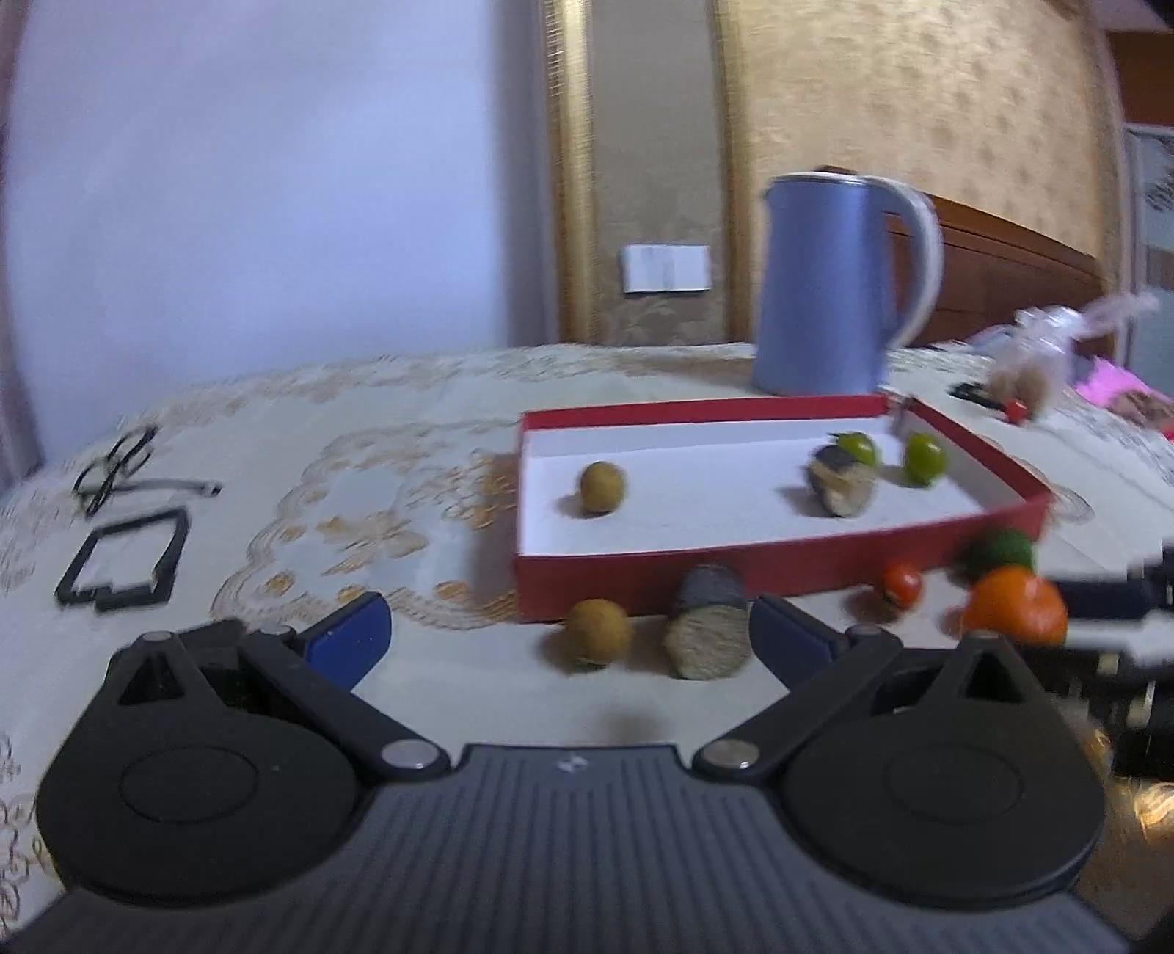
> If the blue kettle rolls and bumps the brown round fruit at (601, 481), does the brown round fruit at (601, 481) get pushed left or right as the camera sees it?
left
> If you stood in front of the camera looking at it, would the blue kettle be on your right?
no
